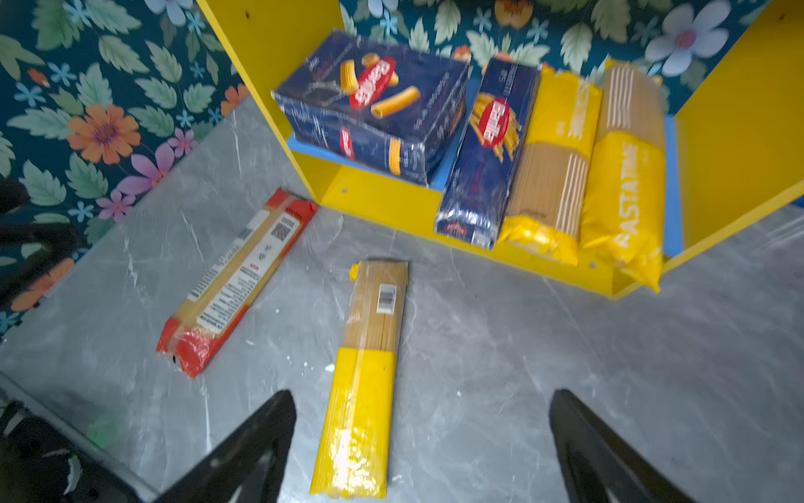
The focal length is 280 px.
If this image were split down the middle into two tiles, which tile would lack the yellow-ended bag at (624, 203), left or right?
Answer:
left
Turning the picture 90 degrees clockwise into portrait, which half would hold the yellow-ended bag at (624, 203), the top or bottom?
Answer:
bottom
